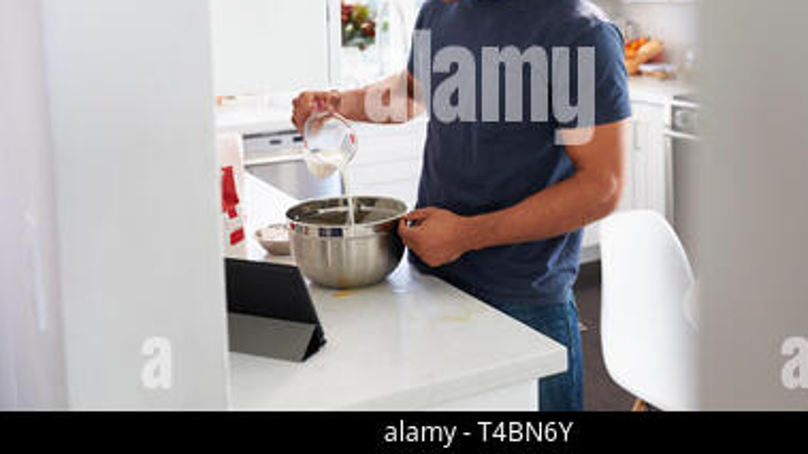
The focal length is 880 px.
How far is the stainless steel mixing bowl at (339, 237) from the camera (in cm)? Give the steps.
Endpoints: (290, 244), (404, 244)
True size: about 20.1 cm
Size in pixels = 404 - 290 = 114 px
Depth = focal length * true size / size in pixels = 880 * 20.1 / 114 = 155.2 cm
